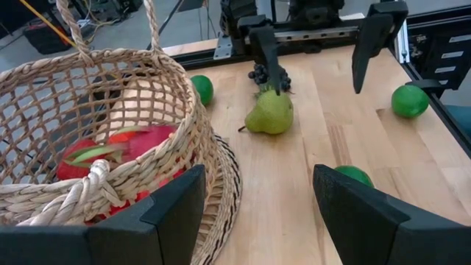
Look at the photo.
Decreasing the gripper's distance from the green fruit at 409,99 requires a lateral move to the right.
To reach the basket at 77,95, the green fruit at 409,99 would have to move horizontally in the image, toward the left.
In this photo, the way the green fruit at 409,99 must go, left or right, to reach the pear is left.
